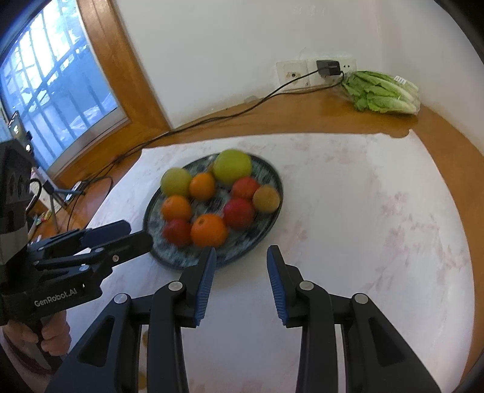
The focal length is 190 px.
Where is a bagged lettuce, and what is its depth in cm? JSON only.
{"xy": [377, 92], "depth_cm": 27.2}
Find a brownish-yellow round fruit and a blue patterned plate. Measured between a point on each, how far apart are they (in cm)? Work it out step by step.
Brownish-yellow round fruit: pixel (266, 199), depth ≈ 16.7 cm
Blue patterned plate: pixel (239, 243), depth ≈ 17.3 cm
Offset across the image ≈ 4.7 cm
Depth offset = 17.3 - 16.7 = 0.6 cm
Total distance = sqrt(offset across the image^2 + depth offset^2) = sqrt(4.7^2 + 0.6^2) = 4.7 cm
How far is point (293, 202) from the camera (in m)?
0.20
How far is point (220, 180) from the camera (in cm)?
21.4
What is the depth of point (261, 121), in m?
0.36
